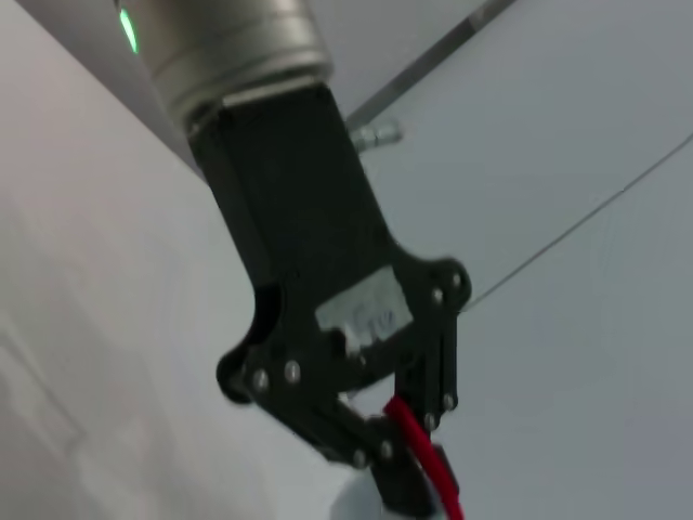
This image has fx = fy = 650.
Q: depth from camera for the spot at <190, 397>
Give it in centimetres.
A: About 42.6 cm.
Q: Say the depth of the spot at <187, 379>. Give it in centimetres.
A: That's 43.8 cm.
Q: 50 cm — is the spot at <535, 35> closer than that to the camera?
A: no
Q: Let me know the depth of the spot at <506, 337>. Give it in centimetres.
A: That's 66.5 cm.
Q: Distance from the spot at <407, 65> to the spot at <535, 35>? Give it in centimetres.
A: It's about 18.1 cm.
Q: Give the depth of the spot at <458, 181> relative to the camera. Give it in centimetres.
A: That's 82.4 cm.
